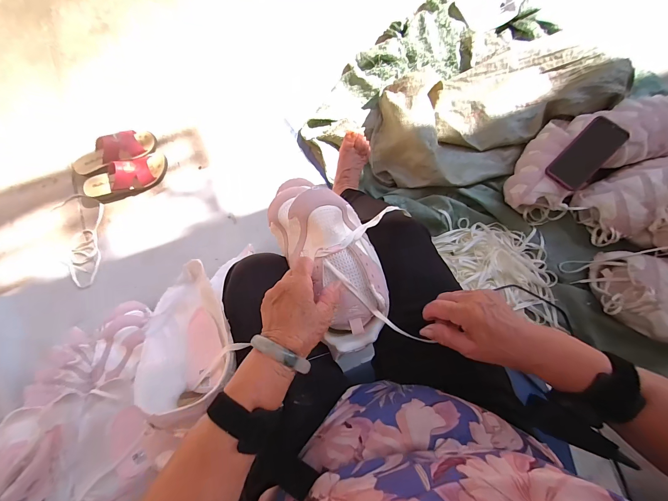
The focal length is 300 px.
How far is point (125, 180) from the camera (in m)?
0.785
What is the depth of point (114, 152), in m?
0.813
